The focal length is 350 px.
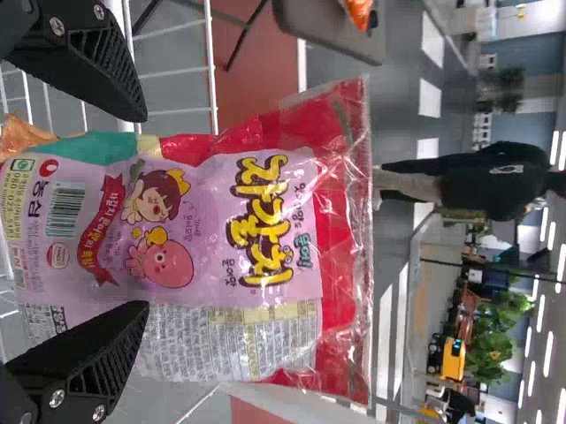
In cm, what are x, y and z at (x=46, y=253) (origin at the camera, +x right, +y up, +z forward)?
(-12.8, -2.3, 18.3)

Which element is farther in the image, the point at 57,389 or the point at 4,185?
the point at 4,185

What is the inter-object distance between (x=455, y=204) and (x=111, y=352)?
276.6 cm

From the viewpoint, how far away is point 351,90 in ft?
0.57

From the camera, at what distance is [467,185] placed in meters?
2.43

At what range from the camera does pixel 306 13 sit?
0.84 meters

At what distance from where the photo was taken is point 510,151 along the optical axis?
2475 mm

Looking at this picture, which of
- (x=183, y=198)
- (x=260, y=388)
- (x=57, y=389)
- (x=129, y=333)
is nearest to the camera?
(x=57, y=389)

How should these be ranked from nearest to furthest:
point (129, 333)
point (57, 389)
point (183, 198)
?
1. point (57, 389)
2. point (129, 333)
3. point (183, 198)

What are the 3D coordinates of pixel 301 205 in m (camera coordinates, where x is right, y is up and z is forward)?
(0.007, 0.002, 0.177)

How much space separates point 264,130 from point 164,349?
13.1 cm

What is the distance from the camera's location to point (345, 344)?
0.21m

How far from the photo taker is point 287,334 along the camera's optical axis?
0.628 ft

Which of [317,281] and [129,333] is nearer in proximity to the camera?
[129,333]

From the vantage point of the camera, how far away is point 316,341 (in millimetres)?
202

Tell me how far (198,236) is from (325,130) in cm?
8.3

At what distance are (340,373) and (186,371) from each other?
9.0 centimetres

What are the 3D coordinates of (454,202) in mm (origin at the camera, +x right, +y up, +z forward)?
(1230, 53, 2555)

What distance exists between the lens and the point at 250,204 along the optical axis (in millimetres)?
171

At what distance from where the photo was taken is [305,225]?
0.18 m

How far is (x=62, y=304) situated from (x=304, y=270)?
5.24 inches

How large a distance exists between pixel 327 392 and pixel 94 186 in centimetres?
18.3

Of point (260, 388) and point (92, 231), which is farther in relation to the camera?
point (260, 388)
